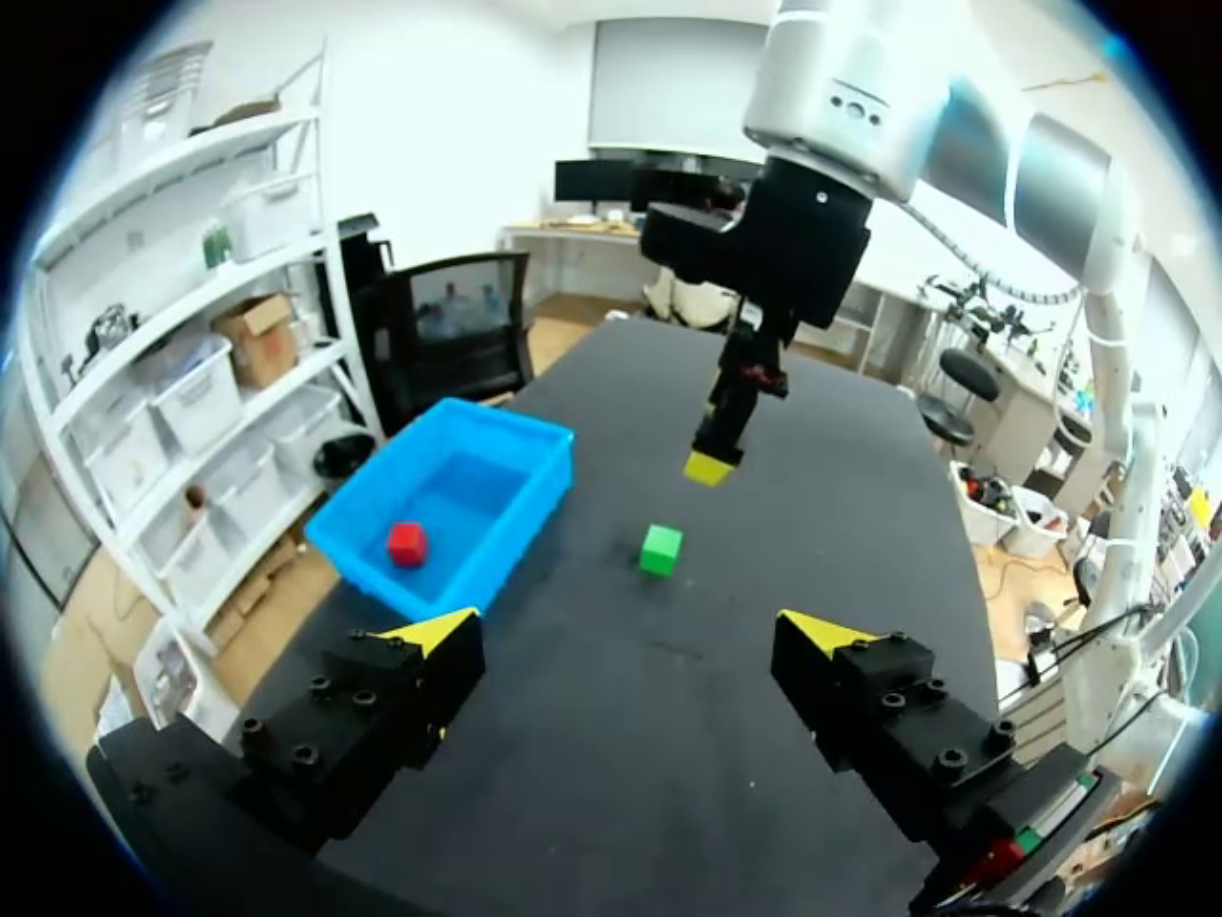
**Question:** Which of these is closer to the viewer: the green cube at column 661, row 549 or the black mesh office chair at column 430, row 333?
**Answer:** the green cube

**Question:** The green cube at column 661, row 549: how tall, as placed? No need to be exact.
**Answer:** 3 cm

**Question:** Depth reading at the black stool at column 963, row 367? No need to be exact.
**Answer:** 116 cm

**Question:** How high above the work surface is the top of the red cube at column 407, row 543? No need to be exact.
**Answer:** 3 cm

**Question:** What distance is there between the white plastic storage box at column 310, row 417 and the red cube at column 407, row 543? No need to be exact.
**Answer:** 138 cm

